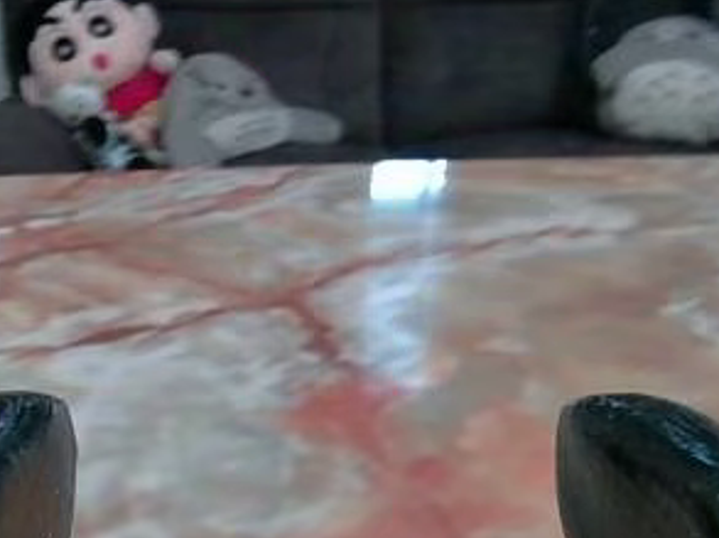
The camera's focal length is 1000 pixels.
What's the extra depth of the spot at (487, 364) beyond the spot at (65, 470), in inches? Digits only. 13.5
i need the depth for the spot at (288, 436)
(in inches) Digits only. 14.9
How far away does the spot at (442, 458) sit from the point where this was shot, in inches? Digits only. 14.5
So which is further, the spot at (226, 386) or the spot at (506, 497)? spot at (226, 386)
